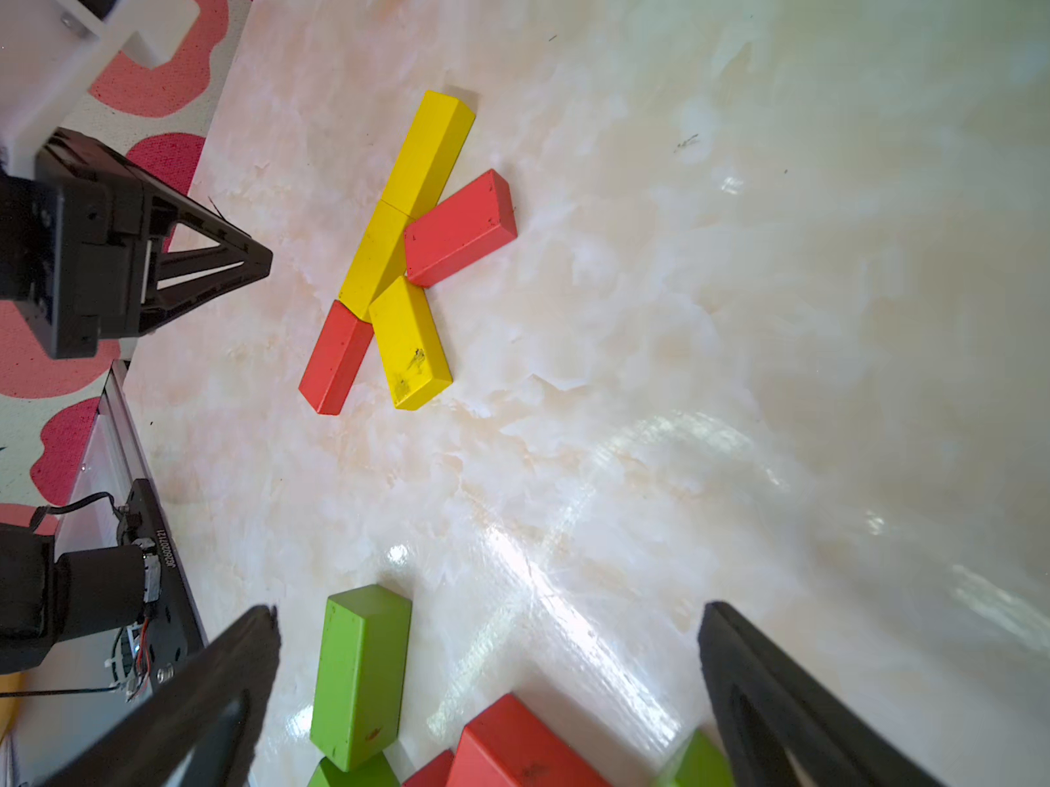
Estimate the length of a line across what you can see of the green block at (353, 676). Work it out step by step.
Real span ≈ 4.0 cm
Endpoints: (318, 673), (402, 682)
Span in the image = √((402 - 318)² + (682 - 673)²) = 84 px
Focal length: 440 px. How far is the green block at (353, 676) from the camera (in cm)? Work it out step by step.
Distance = focal length · real span / span in the image = 440 · 4.0 / 84 = 21.0 cm
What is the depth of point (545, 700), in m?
0.17
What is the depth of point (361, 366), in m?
0.27
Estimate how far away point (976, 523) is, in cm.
11.4
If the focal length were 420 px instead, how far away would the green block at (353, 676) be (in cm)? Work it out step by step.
Distance = focal length · real span / span in the image = 420 · 4.0 / 84 = 20.0 cm
